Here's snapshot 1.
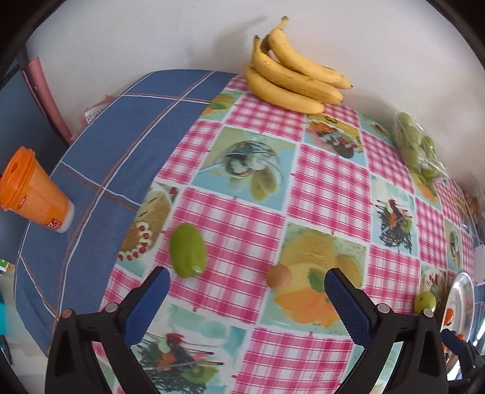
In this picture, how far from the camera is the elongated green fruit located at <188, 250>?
0.16 m.
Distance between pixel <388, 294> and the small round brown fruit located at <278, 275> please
0.17 m.
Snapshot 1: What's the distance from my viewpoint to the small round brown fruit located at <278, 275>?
0.17 m.
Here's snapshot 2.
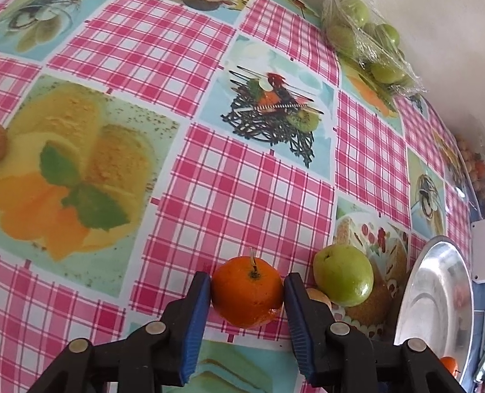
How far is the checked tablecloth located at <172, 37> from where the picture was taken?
0.19 m.
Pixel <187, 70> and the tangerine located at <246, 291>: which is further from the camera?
Pixel <187, 70>.
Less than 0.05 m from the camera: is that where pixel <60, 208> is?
No.
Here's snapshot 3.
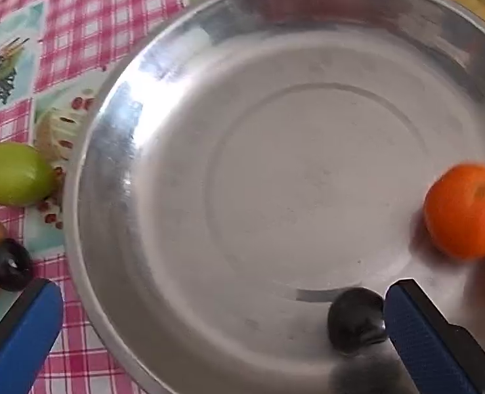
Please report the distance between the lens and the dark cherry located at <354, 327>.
0.15 m.
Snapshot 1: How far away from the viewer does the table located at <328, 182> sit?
0.24 m.
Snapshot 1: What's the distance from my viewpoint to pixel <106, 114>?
0.29 m.
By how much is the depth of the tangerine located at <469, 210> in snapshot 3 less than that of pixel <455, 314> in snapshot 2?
0.11 m.
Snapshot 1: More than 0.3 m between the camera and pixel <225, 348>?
No.
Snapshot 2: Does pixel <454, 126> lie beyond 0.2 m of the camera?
Yes.
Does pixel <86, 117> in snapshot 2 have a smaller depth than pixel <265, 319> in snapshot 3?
Yes.
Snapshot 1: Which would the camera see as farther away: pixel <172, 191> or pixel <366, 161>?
Pixel <366, 161>.
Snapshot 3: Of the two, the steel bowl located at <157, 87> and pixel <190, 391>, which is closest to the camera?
Pixel <190, 391>.
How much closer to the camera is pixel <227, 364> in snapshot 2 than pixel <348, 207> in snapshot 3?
0.05 m.
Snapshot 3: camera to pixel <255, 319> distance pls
0.18 m.
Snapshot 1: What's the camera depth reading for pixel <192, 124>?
0.27 m.
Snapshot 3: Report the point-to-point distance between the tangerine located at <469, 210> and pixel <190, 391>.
0.13 m.
